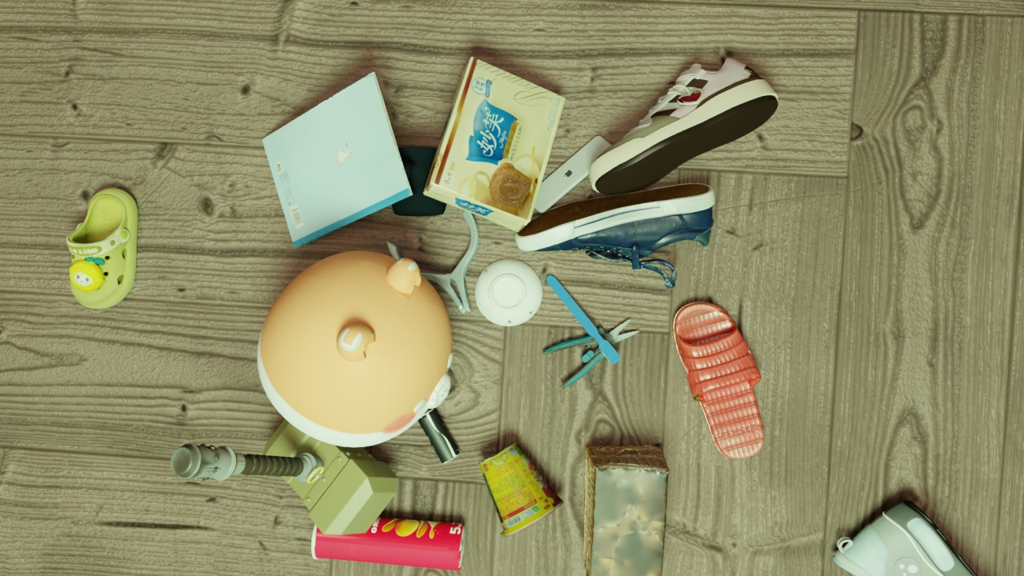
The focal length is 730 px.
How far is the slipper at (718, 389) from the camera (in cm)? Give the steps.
Opposite edges: (692, 303), (755, 455)
Physical size across the view ~ 24.2 cm
Apparent size = sqrt((755 - 692)**2 + (455 - 303)**2) = 165 px
Depth = focal length * physical size / apparent size = 730 * 24.2 / 165 = 107.1 cm
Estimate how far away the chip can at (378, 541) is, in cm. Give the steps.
Opposite edges: (312, 536), (462, 547)
Physical size across the view ~ 22.7 cm
Apparent size = sqrt((462 - 312)**2 + (547 - 536)**2) = 150 px
Depth = focal length * physical size / apparent size = 730 * 22.7 / 150 = 110.5 cm
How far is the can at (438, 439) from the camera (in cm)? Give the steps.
Opposite edges: (426, 412), (452, 460)
Physical size across the view ~ 8.3 cm
Apparent size = sqrt((452 - 426)**2 + (460 - 412)**2) = 55 px
Depth = focal length * physical size / apparent size = 730 * 8.3 / 55 = 110.2 cm
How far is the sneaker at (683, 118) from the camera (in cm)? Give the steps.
Opposite edges: (588, 177), (767, 82)
Physical size across the view ~ 29.5 cm
Apparent size = sqrt((767 - 588)**2 + (177 - 82)**2) = 203 px
Depth = focal length * physical size / apparent size = 730 * 29.5 / 203 = 106.1 cm
